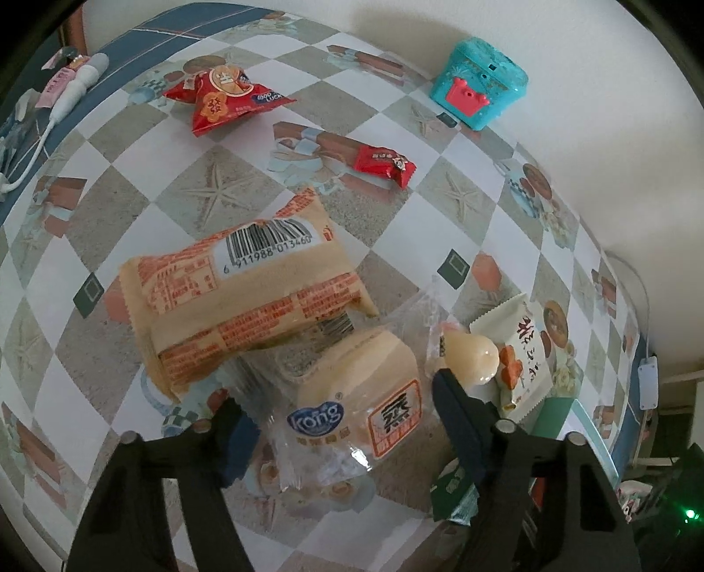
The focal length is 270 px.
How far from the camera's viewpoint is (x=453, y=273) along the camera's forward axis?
179mm

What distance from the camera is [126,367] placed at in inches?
4.33

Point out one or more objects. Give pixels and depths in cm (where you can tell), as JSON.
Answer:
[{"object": "orange-printed bun pack", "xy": [247, 295], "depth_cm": 8.9}, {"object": "teal box", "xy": [482, 82]}, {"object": "white wand", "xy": [75, 88]}, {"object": "red bag", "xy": [225, 97], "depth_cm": 11.9}, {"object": "small red bar", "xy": [385, 165], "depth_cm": 16.5}, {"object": "clear-wrapped bun", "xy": [361, 401]}]

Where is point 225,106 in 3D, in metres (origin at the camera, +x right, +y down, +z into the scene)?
(-0.079, -0.124, 0.124)

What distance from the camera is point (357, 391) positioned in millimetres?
89

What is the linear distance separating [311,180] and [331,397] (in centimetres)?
13.8

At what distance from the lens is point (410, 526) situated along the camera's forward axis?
0.13 meters

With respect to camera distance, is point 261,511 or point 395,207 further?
point 395,207

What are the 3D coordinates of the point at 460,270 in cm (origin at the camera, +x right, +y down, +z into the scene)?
(7.8, -2.3, 18.1)

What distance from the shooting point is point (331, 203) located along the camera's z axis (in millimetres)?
164

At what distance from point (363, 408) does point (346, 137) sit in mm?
186

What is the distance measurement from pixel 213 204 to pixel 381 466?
0.616 ft

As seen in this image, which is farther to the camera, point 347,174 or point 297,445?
point 347,174

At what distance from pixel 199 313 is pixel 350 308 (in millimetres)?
58

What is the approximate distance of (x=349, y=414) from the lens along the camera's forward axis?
86 mm

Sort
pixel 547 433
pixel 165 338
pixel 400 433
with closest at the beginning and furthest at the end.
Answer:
pixel 165 338 → pixel 400 433 → pixel 547 433

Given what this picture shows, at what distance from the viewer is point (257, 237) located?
91 mm

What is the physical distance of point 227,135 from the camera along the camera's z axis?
0.504ft
